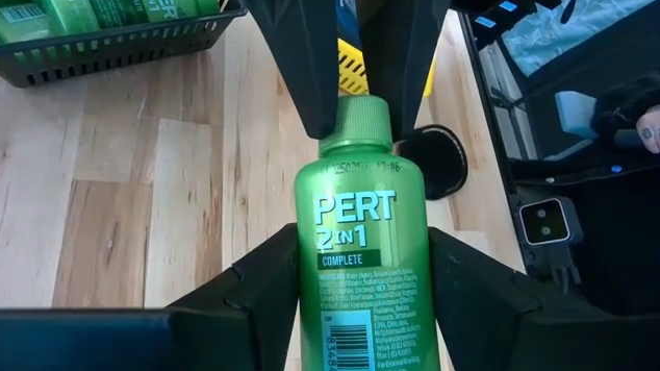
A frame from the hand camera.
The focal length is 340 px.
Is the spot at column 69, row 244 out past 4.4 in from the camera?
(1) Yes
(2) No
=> 1
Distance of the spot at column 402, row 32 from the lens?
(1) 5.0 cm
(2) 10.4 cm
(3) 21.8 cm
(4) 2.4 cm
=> 2
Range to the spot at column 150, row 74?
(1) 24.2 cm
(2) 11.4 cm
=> 1
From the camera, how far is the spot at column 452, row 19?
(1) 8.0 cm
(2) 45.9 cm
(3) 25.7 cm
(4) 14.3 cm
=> 2
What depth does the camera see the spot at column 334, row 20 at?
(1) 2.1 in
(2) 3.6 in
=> 2
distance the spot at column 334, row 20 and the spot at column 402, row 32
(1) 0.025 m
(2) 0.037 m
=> 1
